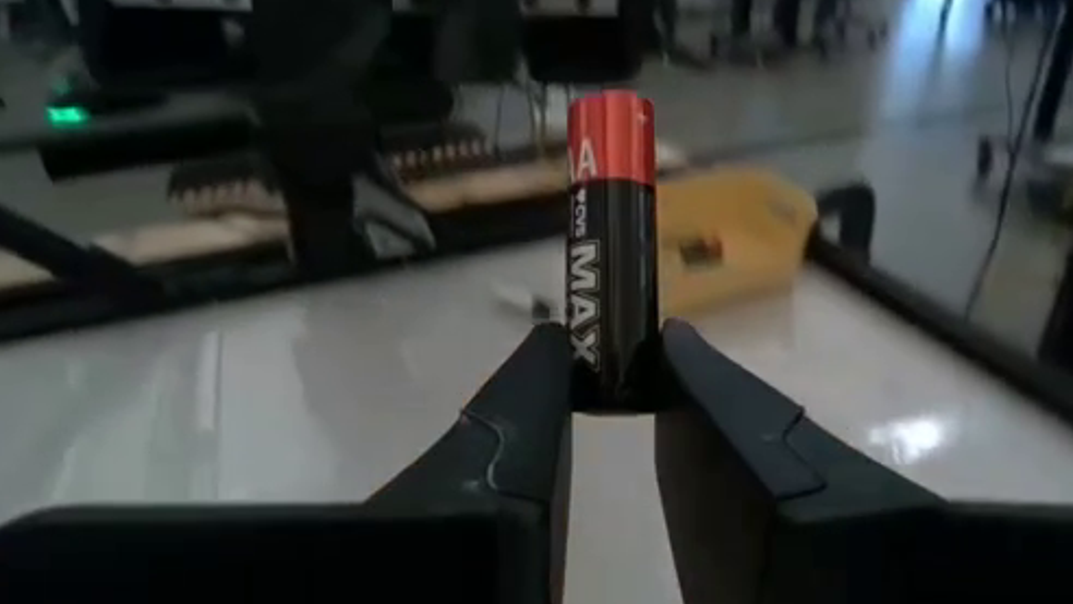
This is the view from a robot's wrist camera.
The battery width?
13 mm

